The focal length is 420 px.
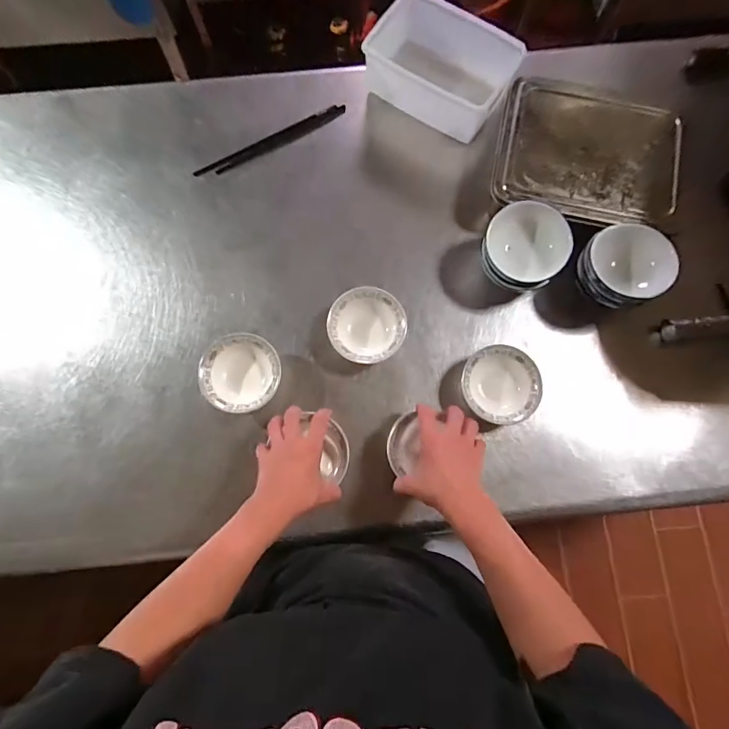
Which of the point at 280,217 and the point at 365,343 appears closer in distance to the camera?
the point at 365,343

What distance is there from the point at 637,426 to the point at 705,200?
0.395 m

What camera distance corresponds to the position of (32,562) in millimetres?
579

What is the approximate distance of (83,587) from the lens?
4.017ft

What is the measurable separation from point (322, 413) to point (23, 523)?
1.467ft

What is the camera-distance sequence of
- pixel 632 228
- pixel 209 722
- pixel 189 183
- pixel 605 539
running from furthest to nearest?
pixel 605 539 → pixel 189 183 → pixel 632 228 → pixel 209 722

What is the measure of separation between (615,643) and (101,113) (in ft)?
5.985

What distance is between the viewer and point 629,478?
59.8 cm

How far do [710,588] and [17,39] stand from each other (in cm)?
263.9

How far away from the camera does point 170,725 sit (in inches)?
9.71

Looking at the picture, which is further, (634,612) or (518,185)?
(634,612)

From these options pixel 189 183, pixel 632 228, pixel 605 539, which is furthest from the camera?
pixel 605 539

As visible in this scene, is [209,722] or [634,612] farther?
[634,612]

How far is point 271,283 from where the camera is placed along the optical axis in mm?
677

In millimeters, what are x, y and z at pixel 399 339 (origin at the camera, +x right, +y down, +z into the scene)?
(50, -36, 603)

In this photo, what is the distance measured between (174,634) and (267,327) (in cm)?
40.3

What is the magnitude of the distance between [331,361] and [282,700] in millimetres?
424

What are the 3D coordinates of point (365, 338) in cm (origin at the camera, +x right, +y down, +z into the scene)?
(0.1, -3.8, 62.9)

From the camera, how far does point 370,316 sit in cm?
64.0

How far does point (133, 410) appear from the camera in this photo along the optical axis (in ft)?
2.037

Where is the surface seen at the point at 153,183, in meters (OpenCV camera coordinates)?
(-0.348, -0.299, 0.702)

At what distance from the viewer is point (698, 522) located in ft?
4.238

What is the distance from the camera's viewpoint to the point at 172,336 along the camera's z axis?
640 mm
